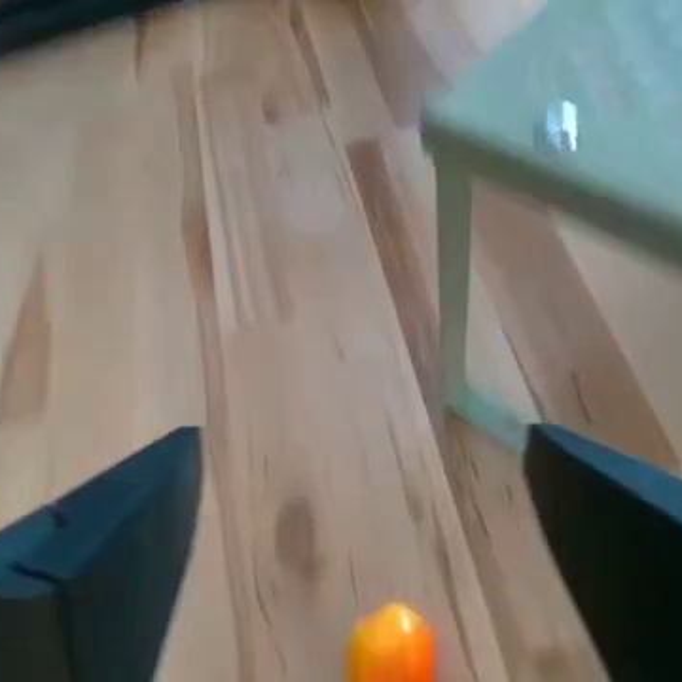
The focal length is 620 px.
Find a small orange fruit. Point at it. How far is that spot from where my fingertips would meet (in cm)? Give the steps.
Where the fingertips would meet: at (377, 445), depth ≈ 10.9 cm
Small orange fruit: at (391, 641), depth ≈ 20.0 cm
Forward = object depth − fingertip depth = 20.0 − 10.9 = 9.1 cm
Right of the fingertips ≈ 1.3 cm
Down from the fingertips ≈ 7.9 cm
Straight-line distance = √(forward² + right² + down²) = √(9.1² + 1.3² + 7.9²) = 12.1 cm
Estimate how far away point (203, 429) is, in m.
0.286
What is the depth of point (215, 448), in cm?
27.9
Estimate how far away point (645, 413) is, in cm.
24.9
